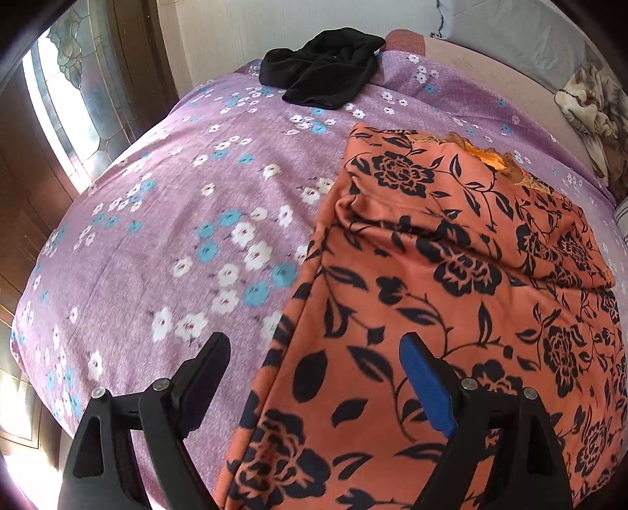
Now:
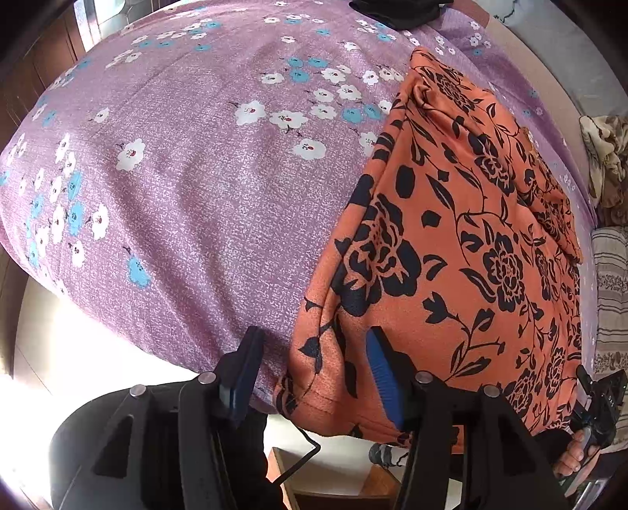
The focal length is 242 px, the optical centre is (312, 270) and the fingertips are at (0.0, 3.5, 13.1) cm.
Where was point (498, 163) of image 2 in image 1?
[469, 256]
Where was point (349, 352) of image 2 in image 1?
out of view
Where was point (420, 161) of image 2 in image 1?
[339, 330]
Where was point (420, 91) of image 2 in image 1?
[344, 208]
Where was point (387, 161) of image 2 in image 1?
[281, 363]
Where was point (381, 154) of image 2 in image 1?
[272, 356]
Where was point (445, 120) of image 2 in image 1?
[382, 236]
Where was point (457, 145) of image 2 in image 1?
[407, 262]
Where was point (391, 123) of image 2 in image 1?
[294, 294]
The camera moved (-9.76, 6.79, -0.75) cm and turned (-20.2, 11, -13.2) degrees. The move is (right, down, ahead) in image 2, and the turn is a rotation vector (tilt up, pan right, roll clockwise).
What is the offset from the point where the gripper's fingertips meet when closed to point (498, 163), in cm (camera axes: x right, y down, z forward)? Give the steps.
Same point in image 1: (469, 256)
Lens distortion: too large to triangulate
Estimated depth ≈ 17.2 cm
Right of the camera ≈ 18.8 cm
Down from the camera ≈ -10.9 cm
Offset = (right, down, depth) − fingertips = (18.8, -10.9, 17.2) − (0.0, 3.5, 13.1) = (18.8, -14.4, 4.1) cm
Between the fingers? no
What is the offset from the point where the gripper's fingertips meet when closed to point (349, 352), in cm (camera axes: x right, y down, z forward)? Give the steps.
Same point in image 1: out of view, so can't triangulate
Estimated depth ≈ 12.0 cm
Right of the camera ≈ 1.9 cm
Down from the camera ≈ 4.3 cm
Offset = (right, down, depth) − fingertips = (1.9, 4.3, 12.0) − (0.0, 3.5, 13.1) = (1.9, 0.8, -1.1) cm
Between the fingers? yes
